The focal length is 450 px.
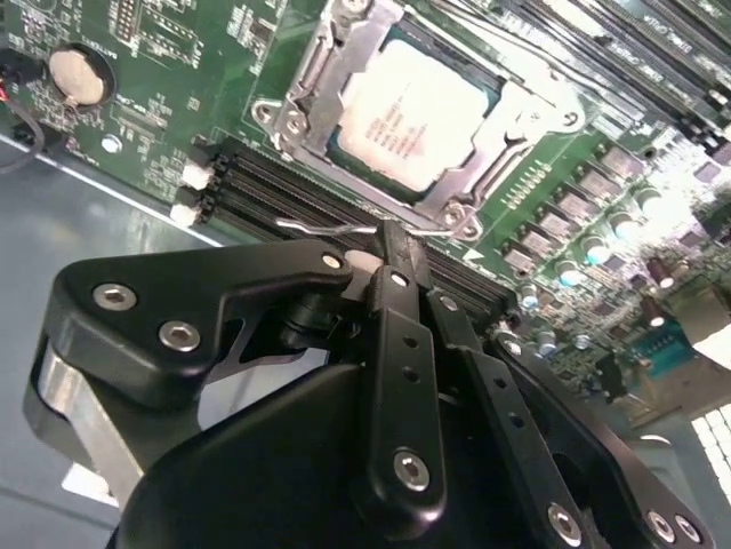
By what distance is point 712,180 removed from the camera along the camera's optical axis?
6.42 inches

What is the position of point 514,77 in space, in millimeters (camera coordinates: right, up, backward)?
(50, 64, -148)

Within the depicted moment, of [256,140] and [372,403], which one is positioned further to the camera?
[256,140]

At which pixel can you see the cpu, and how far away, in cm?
(414, 121), 15.8 cm

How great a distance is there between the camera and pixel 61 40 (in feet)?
0.542

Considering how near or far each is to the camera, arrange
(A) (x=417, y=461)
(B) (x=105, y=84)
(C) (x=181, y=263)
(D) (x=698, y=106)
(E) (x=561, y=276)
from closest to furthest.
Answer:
(A) (x=417, y=461) < (C) (x=181, y=263) < (D) (x=698, y=106) < (B) (x=105, y=84) < (E) (x=561, y=276)

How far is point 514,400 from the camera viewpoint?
0.093 metres

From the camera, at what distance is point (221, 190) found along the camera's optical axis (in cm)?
18.8

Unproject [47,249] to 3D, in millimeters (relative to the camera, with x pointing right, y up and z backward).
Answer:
(-118, 8, -167)

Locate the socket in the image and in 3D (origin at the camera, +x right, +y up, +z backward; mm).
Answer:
[315, 79], at (-17, 66, -155)

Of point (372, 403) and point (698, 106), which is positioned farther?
point (698, 106)

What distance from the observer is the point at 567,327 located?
218 mm

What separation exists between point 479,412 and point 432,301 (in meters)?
0.043

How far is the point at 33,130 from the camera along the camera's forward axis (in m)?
0.182

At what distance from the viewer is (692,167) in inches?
6.35

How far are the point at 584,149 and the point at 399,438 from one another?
0.454 ft

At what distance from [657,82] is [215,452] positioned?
0.540ft

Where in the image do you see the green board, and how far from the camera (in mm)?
(170, 103), 174 mm

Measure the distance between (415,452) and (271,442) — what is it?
0.071 ft

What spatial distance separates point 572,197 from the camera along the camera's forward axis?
0.168 metres
